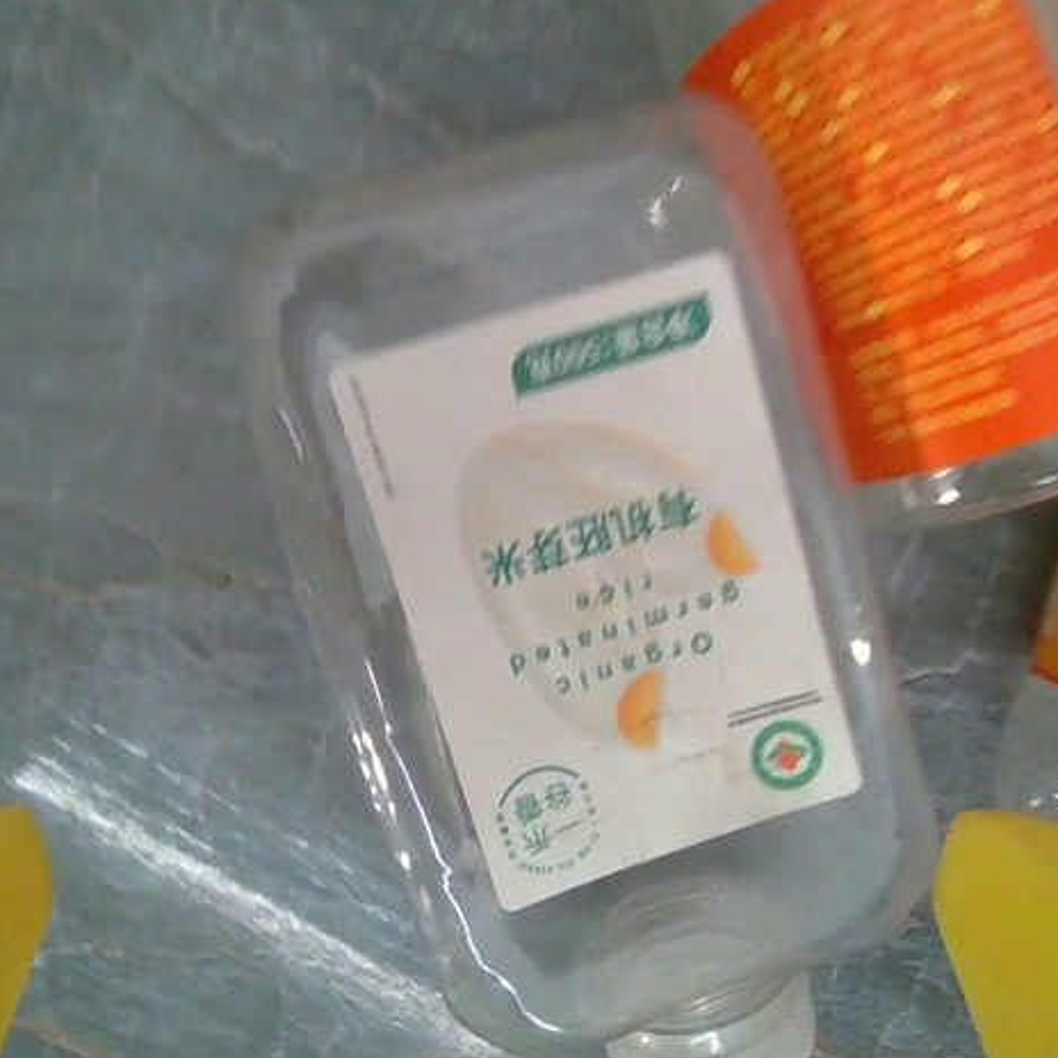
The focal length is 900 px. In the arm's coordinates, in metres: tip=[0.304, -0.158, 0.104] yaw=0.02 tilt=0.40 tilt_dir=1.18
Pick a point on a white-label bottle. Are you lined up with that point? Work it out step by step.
White-label bottle: pixel (593, 635)
Spot straight below the gripper: (448, 731)
Gap right in the picture ≈ 0.022 m
Gap up in the picture ≈ 0.014 m
Picture right, in the arm's axes = (cos(yaw), sin(yaw)) = (cos(0.02), sin(0.02)) = (1.000, 0.020)
Picture up, in the arm's axes = (-sin(yaw), cos(yaw)) = (-0.020, 1.000)
Move = gap right · picture right + gap up · picture up = 0.022 · (1.000, 0.020) + 0.014 · (-0.020, 1.000) = (0.022, 0.014) m
Target = tip + move = (0.304, -0.158) + (0.022, 0.014) = (0.326, -0.144) m
Length of the move = √(0.022² + 0.014²) = 0.026 m
Lined up (within 0.02 m)? 0.026 ≥ 0.02, so no
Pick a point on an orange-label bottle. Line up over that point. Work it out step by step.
Orange-label bottle: pixel (924, 224)
Spot straight below the gripper: (448, 731)
Gap right in the picture ≈ 0.068 m
Gap up in the picture ≈ 0.074 m
Picture right, in the arm's axes = (cos(yaw), sin(yaw)) = (cos(0.02), sin(0.02)) = (1.000, 0.020)
Picture up, in the arm's axes = (-sin(yaw), cos(yaw)) = (-0.020, 1.000)
Move = gap right · picture right + gap up · picture up = 0.068 · (1.000, 0.020) + 0.074 · (-0.020, 1.000) = (0.067, 0.075) m
Target = tip + move = (0.304, -0.158) + (0.067, 0.075) = (0.371, -0.083) m
Length of the move = √(0.067² + 0.075²) = 0.101 m
Lined up before the move (within 0.02 m)? 0.101 ≥ 0.02, so no
